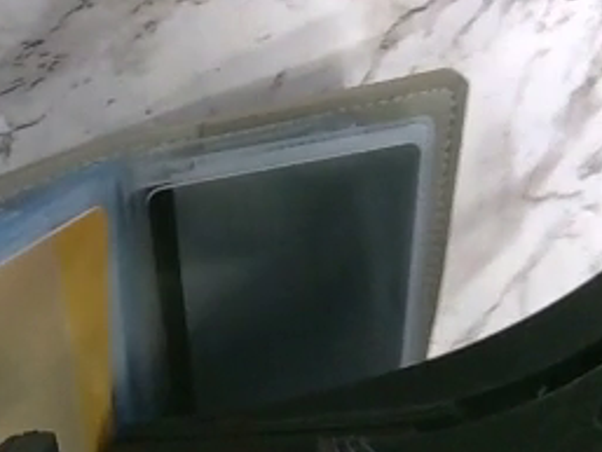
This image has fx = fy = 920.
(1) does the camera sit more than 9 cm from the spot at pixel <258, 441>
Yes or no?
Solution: yes
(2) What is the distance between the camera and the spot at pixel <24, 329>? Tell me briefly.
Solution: Maybe 15.6 cm.
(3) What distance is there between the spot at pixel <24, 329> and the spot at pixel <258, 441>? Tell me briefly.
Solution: Somewhere around 4.9 cm.
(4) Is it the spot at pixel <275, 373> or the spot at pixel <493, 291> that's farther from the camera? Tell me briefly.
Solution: The more distant is the spot at pixel <493, 291>.
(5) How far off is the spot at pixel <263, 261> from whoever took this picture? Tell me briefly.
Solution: It's 19.0 cm away.
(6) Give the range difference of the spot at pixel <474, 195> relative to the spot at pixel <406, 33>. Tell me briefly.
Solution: 5.2 cm behind.
